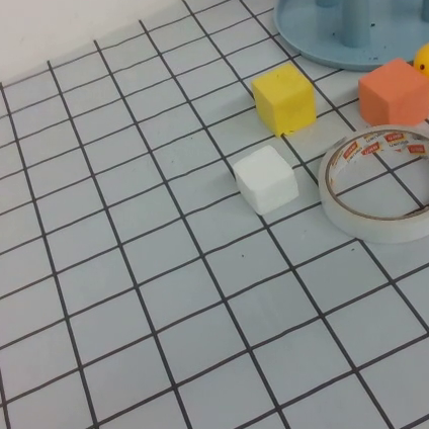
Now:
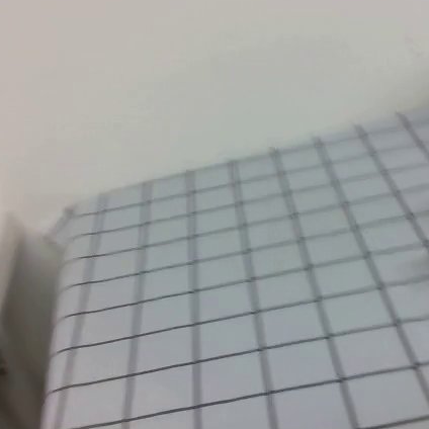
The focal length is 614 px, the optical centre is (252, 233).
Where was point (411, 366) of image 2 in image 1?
[220, 301]
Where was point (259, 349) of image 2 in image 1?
[64, 318]
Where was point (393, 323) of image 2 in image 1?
[199, 255]
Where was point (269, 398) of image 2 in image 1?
[81, 373]
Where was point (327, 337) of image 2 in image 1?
[135, 287]
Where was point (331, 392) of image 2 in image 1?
[149, 347]
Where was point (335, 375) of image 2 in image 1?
[149, 329]
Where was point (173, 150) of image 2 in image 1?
out of view
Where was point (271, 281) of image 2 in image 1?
[68, 232]
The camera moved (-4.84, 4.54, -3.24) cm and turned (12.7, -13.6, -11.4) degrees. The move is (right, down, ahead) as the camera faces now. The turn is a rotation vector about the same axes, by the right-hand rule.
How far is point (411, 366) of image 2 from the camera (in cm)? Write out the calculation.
Same point in image 1: (220, 301)
Lens distortion: small
Corrected for the turn = (220, 301) rotated by (-12.7, 13.6, 11.4) degrees = (341, 453)
Parallax in y = 453 − 366 = 87 px
Pixels from centre = 453 − 233 = 220 px
Depth = (focal length × move down − pixels from centre × move ahead) / parallax = (614 × 4.54 − 220 × (-3.24)) / 87 = (2787.56 − (-712.8)) / 87 = 3500.36 / 87 = 40.2 cm
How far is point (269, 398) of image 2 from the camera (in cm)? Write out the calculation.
Same point in image 1: (81, 373)
Lens distortion: small
Corrected for the turn = (81, 373) rotated by (-12.7, 13.6, 11.4) degrees = (185, 492)
Parallax in y = 492 − 398 = 94 px
Pixels from centre = 492 − 233 = 259 px
Depth = (focal length × move down − pixels from centre × move ahead) / parallax = (614 × 4.54 − 259 × (-3.24)) / 94 = (2787.56 − (-839.16)) / 94 = 3626.72 / 94 = 38.6 cm
